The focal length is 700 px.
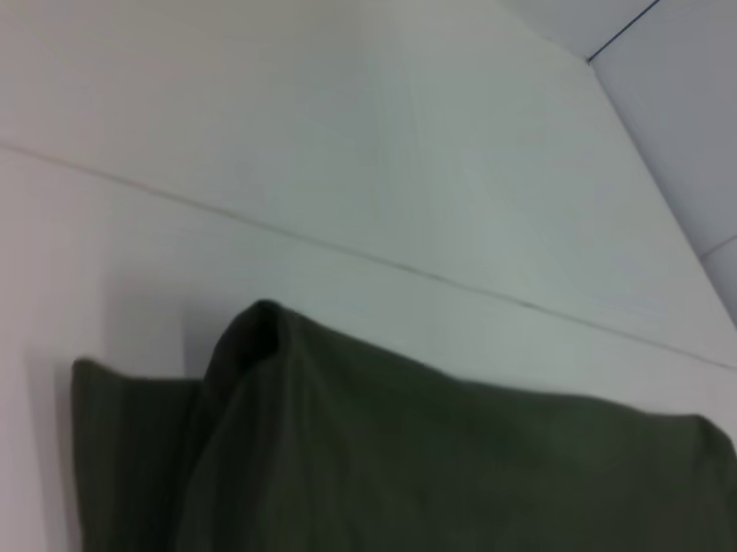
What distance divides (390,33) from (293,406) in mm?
510

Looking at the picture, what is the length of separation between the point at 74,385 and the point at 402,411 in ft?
0.534

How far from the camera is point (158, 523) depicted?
268 mm

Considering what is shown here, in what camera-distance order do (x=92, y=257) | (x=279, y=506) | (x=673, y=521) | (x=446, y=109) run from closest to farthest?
(x=279, y=506) → (x=92, y=257) → (x=673, y=521) → (x=446, y=109)

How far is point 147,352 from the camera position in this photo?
0.312 meters

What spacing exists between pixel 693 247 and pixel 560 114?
271mm

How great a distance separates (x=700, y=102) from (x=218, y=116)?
0.817m

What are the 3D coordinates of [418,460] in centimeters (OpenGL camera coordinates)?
(3.0, -9.4, -36.3)

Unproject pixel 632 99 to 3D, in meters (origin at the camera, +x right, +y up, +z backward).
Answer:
(0.417, 0.278, -1.089)

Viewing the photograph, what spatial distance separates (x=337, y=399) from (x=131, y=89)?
0.217 m

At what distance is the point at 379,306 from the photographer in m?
0.439

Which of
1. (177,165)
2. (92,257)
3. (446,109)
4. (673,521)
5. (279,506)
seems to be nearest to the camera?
(279,506)

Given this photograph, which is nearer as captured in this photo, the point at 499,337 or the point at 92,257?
the point at 92,257

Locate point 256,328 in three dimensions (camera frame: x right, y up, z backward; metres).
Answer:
(-0.046, -0.021, -0.305)

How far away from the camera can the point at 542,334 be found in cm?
55.7

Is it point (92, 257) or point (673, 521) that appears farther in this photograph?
point (673, 521)

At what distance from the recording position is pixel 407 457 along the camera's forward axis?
1.172 feet

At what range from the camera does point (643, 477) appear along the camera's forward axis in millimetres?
511

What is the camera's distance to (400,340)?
433mm

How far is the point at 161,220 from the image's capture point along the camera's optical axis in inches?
14.22

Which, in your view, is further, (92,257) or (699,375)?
(699,375)

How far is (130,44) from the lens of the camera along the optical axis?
42.5 cm

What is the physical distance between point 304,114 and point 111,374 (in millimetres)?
281
